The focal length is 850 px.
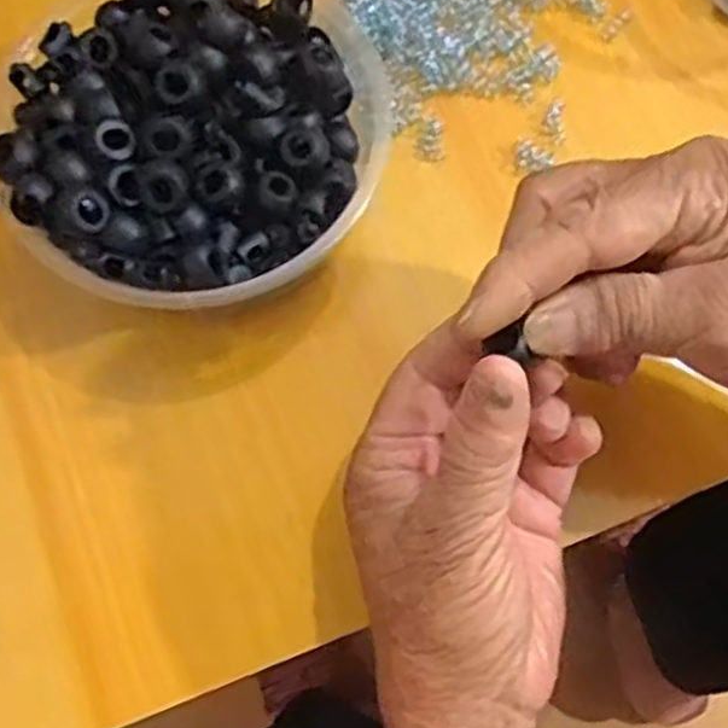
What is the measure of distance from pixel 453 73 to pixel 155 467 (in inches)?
8.32

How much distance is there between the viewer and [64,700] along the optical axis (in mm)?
305

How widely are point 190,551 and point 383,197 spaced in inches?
6.48

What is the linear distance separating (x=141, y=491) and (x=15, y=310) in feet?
0.31

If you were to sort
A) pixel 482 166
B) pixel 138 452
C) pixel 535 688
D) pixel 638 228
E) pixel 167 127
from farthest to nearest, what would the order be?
pixel 482 166, pixel 138 452, pixel 167 127, pixel 535 688, pixel 638 228

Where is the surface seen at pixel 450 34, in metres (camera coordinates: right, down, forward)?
(0.039, -0.145, 0.382)

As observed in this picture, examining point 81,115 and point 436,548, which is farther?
point 81,115

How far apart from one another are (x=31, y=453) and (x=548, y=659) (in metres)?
0.21

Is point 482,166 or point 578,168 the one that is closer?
point 578,168

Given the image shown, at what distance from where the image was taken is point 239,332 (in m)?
0.35

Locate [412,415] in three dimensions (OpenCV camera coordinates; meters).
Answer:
(0.016, 0.017, 0.273)

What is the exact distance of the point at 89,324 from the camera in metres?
0.35

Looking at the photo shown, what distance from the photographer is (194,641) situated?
1.013ft

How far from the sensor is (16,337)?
0.35m

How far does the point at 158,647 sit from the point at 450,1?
0.30 metres

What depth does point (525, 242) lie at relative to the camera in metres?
0.24

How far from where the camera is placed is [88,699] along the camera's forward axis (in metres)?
0.30

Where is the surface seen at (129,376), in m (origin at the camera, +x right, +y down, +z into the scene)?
(-0.093, 0.005, 0.341)

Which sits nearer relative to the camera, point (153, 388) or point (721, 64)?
point (153, 388)

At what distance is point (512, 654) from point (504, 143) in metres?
0.22

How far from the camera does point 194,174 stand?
0.30 meters

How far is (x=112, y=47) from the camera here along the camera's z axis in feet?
1.06

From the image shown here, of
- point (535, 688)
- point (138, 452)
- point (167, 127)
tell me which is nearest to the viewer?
point (535, 688)
